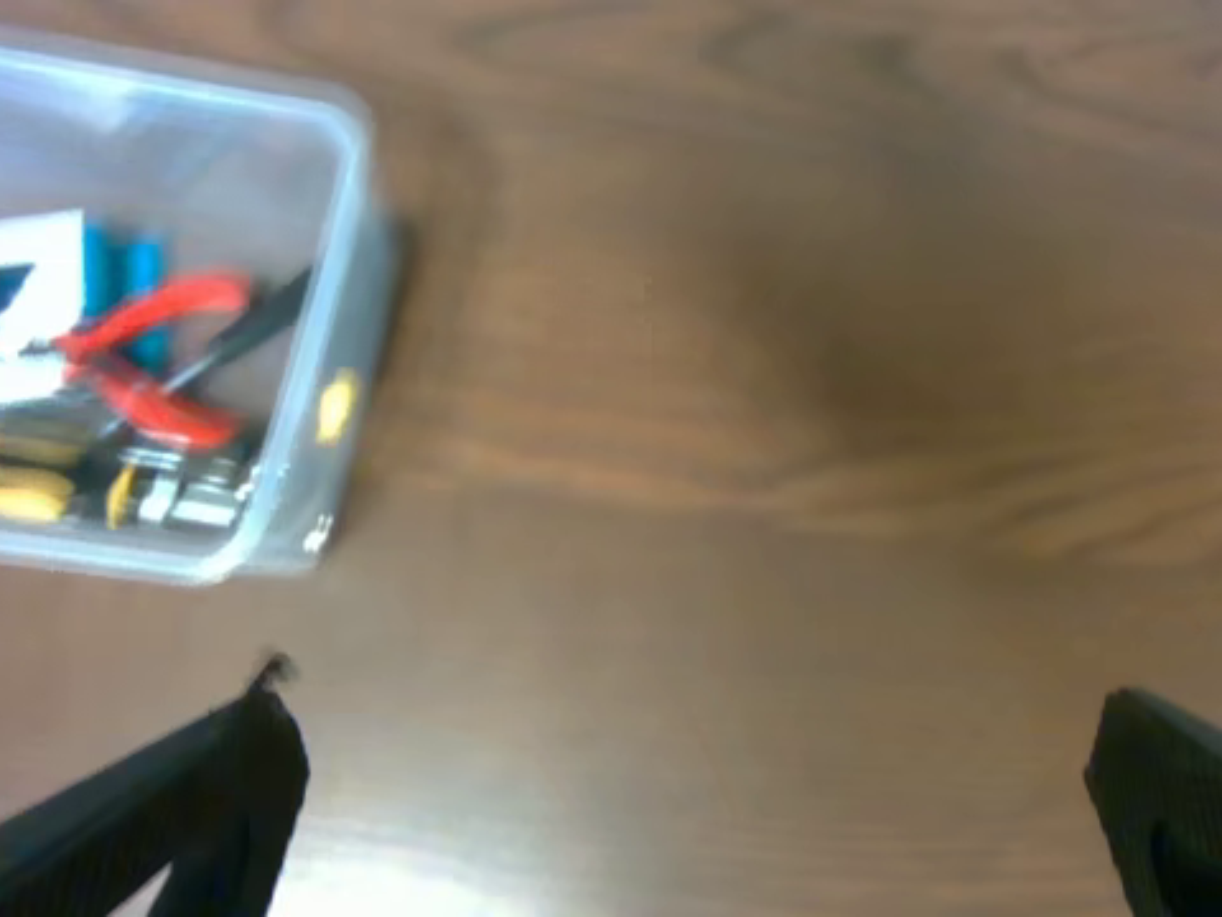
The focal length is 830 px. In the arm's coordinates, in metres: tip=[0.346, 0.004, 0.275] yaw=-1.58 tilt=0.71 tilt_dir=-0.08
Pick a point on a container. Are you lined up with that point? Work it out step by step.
Container: at (202, 151)
Where the gripper would land, going straight down: (648, 709)
Offset right in the image: about -0.199 m
Offset up in the image: about 0.226 m
Image right, in the arm's axes = (cos(yaw), sin(yaw)) = (cos(-1.58), sin(-1.58)) = (-0.009, -1.000)
Image up, in the arm's axes = (-sin(yaw), cos(yaw)) = (1.000, -0.009)
Move = offset right * image right + offset up * image up = -0.199 * (-0.009, -1.000) + 0.226 * (1.000, -0.009) = (0.228, 0.197) m
New position = tip + move = (0.346, 0.004) + (0.228, 0.197) = (0.574, 0.201) m
Length of the move = sqrt(0.228^2 + 0.197^2) = 0.301 m
Lined up (within 0.02 m)? 0.301 >= 0.02, so no
